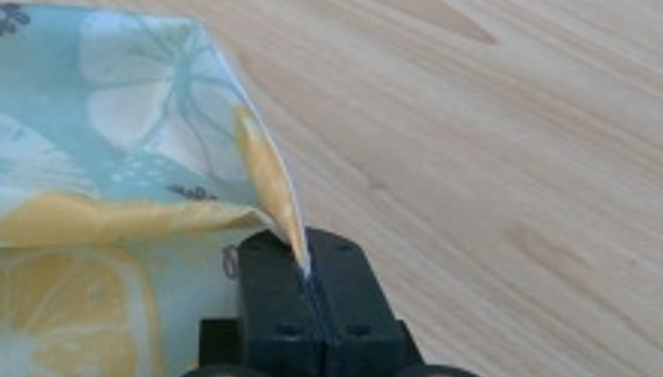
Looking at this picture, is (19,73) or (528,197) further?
(528,197)

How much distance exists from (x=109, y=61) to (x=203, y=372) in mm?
98

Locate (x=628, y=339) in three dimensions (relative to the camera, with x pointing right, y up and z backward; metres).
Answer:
(0.068, -0.035, -0.160)

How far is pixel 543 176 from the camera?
182mm

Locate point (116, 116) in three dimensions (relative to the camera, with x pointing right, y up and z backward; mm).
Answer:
(-50, 17, -147)

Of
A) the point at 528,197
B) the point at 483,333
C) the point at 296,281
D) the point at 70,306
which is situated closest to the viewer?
the point at 296,281

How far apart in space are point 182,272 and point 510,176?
3.65 inches

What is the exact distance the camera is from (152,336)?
13.0 cm

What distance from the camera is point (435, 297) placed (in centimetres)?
16.1

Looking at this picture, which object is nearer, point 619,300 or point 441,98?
point 619,300

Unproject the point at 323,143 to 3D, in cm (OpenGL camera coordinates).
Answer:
(-0.3, 1.2, -18.2)

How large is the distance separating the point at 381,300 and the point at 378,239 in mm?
79

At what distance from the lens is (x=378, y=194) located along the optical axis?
17.4 centimetres

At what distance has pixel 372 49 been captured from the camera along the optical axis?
0.658ft

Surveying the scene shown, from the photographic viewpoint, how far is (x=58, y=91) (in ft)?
0.472

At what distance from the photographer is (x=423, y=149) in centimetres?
18.3

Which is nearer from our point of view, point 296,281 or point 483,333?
point 296,281

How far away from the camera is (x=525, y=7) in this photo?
21.4 centimetres

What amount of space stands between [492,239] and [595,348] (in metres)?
0.034

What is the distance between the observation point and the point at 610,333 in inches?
6.31

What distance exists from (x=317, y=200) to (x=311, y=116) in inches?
1.07

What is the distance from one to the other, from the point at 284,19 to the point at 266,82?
2.5 centimetres

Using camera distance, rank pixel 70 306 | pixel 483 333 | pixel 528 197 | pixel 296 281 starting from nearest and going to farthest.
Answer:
pixel 296 281 → pixel 70 306 → pixel 483 333 → pixel 528 197
